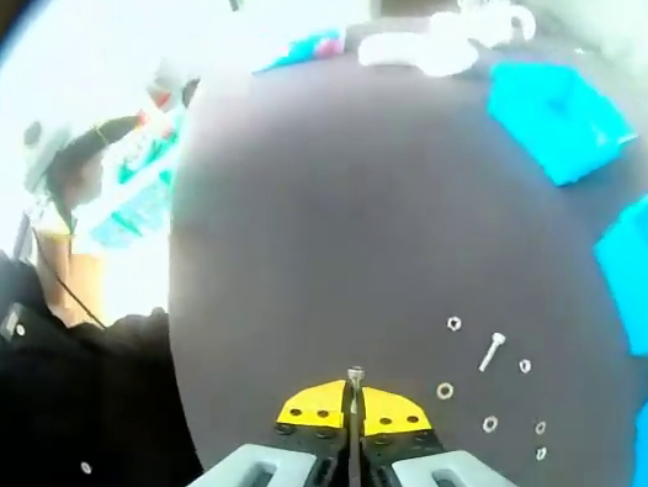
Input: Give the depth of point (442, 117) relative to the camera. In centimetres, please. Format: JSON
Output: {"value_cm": 20.3}
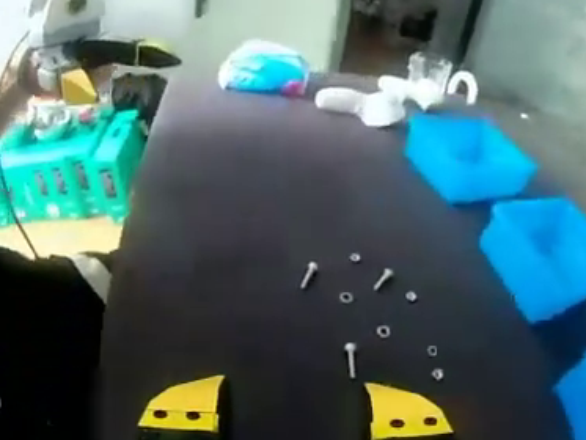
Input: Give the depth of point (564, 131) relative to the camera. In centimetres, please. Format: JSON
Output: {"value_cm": 48.2}
